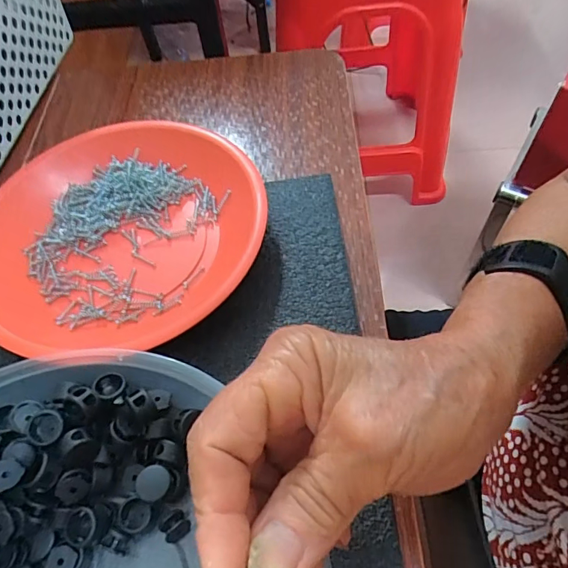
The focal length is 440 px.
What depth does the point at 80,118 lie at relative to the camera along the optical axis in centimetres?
42.3

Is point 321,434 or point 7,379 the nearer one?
point 321,434

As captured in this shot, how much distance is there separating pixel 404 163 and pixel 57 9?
2.139 feet

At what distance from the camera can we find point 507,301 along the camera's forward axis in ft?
0.611

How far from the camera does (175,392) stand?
0.230 m

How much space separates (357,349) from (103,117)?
0.376m

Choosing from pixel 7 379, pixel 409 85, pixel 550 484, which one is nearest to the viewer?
pixel 7 379

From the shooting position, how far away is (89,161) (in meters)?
0.338

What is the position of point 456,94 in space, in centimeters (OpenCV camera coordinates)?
(41.9, -45.8, 108.4)

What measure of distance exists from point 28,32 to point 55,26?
4.8 centimetres

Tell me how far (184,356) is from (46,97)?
32.9 centimetres

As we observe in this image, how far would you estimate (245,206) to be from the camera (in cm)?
30.5

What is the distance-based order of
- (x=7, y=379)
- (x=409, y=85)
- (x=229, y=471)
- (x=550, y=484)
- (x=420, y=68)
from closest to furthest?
(x=229, y=471) → (x=7, y=379) → (x=550, y=484) → (x=420, y=68) → (x=409, y=85)

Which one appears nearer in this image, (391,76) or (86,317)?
(86,317)

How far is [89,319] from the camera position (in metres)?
0.279

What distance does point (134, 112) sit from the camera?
414 mm

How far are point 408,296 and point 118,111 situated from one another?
2.120 feet

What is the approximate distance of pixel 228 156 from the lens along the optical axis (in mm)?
320

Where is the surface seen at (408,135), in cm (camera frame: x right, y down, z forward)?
(32.5, -38.5, 115.8)

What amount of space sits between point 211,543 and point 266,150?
324mm

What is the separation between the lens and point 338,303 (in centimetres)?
27.3

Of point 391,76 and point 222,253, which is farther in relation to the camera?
point 391,76

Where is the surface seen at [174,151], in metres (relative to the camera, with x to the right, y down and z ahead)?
(-0.083, -0.100, 0.339)
